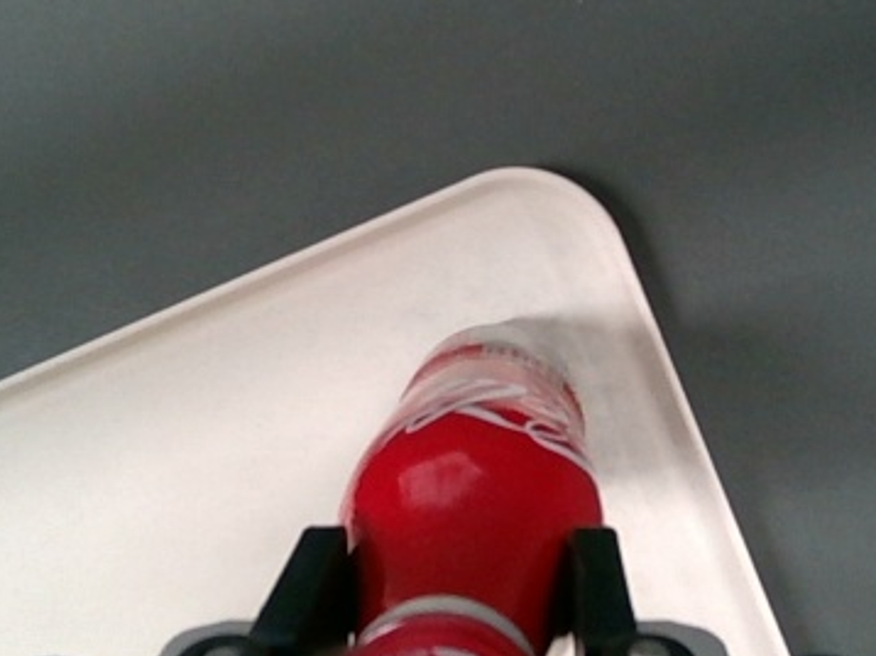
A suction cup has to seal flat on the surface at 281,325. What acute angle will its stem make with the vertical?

2 degrees.

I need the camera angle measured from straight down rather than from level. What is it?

13 degrees.

